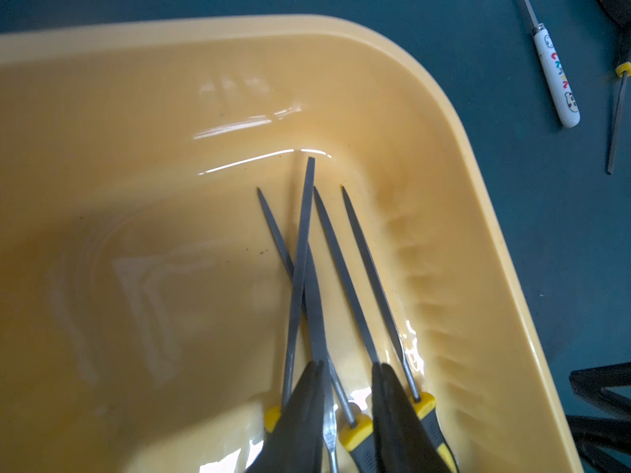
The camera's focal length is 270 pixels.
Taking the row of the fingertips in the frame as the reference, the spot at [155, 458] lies below it.
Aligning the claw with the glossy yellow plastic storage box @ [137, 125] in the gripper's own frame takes 2.8 inches left and 3.1 inches up.
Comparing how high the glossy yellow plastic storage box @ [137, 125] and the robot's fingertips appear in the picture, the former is higher.
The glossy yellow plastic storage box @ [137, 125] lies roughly 4.3 inches from the fingertips.
